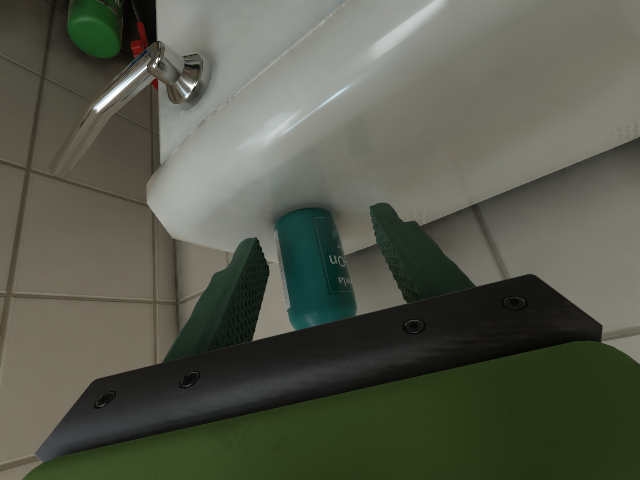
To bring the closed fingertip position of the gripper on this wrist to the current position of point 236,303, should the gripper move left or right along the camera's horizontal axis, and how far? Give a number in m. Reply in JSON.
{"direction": "left", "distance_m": 0.032}

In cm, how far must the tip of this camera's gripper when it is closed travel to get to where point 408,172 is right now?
6.6

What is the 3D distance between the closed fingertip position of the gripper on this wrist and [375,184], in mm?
48

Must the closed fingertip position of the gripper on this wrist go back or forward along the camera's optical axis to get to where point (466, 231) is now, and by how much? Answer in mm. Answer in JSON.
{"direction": "forward", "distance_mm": 88}

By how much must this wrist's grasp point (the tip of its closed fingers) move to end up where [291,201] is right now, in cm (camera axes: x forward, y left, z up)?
(0.3, 1.6, 2.3)

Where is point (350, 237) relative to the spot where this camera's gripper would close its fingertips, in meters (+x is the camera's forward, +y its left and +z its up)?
(0.078, -0.027, 0.002)

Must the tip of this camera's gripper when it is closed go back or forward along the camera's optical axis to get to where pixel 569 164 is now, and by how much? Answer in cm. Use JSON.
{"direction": "forward", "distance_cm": 3.7}

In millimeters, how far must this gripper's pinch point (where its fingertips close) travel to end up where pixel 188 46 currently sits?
149

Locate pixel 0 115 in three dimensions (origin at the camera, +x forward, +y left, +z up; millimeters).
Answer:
(371, 373, 145)

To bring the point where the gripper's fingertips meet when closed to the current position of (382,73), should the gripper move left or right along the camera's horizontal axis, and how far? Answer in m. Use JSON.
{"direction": "right", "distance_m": 0.025}

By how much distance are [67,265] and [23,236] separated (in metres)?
0.05

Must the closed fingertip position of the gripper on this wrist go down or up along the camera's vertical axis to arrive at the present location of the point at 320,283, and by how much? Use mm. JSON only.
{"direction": "down", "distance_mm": 24}

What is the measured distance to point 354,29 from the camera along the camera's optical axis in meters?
0.12

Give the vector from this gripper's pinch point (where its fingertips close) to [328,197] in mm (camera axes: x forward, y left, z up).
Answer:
(8, -7, 26)

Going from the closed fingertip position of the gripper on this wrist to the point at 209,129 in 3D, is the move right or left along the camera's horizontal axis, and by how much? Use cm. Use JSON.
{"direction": "left", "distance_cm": 5.4}

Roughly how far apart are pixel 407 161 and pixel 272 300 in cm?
25.3

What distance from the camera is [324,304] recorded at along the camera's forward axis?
173mm

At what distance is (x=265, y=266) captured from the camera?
7.21 inches

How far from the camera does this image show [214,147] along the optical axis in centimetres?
15.5

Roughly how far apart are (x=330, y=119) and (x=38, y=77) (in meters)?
0.51
